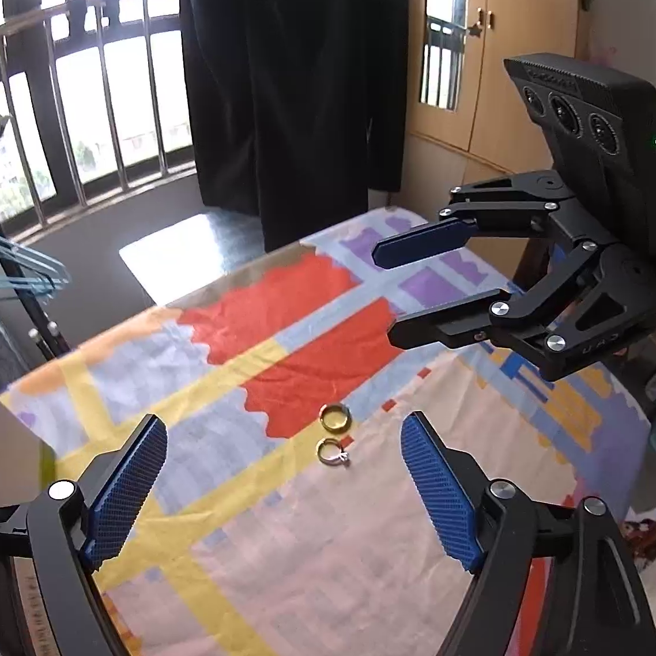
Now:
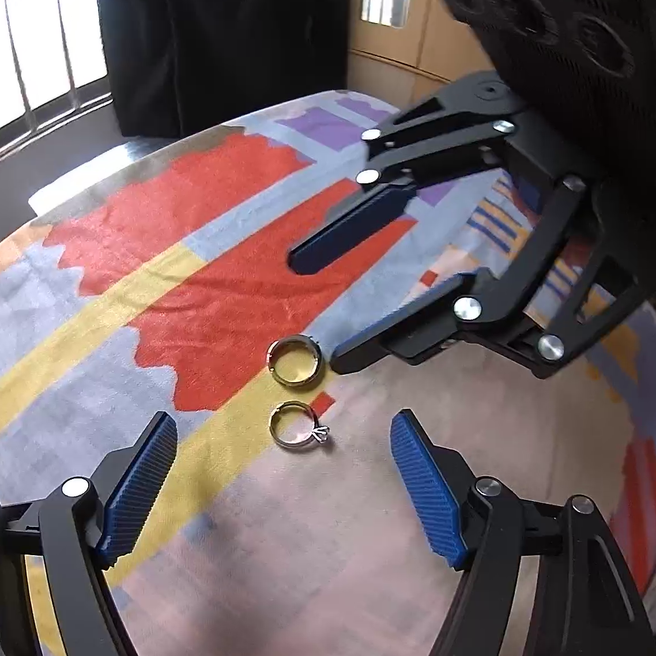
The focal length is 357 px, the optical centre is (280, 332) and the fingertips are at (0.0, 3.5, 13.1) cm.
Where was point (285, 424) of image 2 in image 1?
[325, 449]
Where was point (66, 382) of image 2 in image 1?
[200, 414]
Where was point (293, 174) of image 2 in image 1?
[348, 291]
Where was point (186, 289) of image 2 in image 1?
[276, 369]
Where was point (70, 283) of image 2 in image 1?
[200, 354]
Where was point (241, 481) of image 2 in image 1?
[298, 478]
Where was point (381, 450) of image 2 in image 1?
[377, 471]
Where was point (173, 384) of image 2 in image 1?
[266, 422]
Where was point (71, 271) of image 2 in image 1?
[201, 346]
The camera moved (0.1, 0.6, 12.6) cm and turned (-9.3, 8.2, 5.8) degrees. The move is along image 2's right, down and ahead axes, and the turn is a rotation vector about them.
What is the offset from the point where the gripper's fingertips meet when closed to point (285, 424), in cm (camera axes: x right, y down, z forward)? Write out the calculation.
Match in image 1: (325, 449)
Lens distortion: too large to triangulate
Depth by eye ≈ 14.1 cm
Right of the camera = (x − centre x) × depth / focal length = (285 − 280) × 14.1 / 357 = 0.2 cm
Down from the camera = (y − centre y) × depth / focal length = (424 − 332) × 14.1 / 357 = 3.6 cm
Offset = (right, down, depth) − fingertips = (0.2, 3.6, 14.1) − (0.0, 3.5, 13.1) = (0.2, 0.1, 1.0) cm
Between the fingers? maybe
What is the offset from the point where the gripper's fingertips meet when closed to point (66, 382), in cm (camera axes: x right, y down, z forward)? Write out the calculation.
Match in image 1: (200, 414)
Lens distortion: too large to triangulate
Depth by eye ≈ 14.0 cm
Right of the camera ≈ -9.7 cm
Down from the camera ≈ 2.3 cm
Offset = (right, down, depth) − fingertips = (-9.7, 2.3, 14.0) − (0.0, 3.5, 13.1) = (-9.7, -1.2, 0.9) cm
Between the fingers? no
